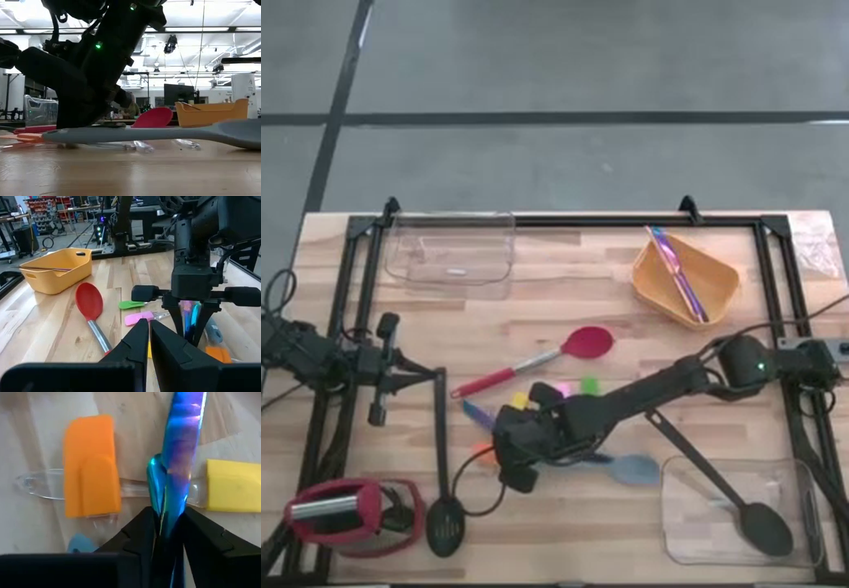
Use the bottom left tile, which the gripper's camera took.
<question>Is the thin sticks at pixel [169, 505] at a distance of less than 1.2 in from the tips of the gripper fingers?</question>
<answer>yep</answer>
